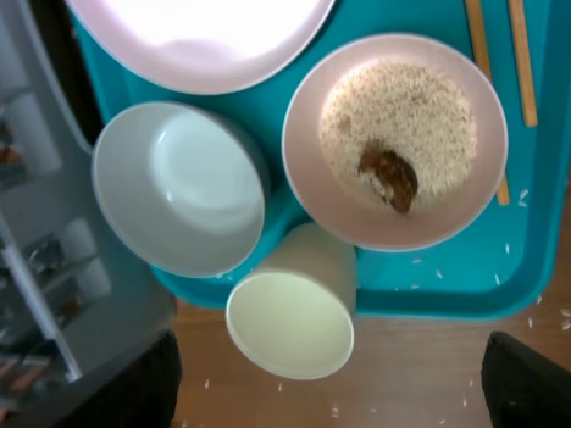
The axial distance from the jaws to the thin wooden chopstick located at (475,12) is 16.9 centimeters.
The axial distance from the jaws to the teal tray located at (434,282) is 17.1 centimeters.
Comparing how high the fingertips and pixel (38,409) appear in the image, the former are higher.
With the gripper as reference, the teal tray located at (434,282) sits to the right.
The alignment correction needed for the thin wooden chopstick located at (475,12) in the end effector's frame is 7.9 centimeters to the right and 7.8 centimeters up.
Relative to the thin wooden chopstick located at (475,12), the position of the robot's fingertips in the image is lower.
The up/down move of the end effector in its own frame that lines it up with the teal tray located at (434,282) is 10.1 centimeters down.
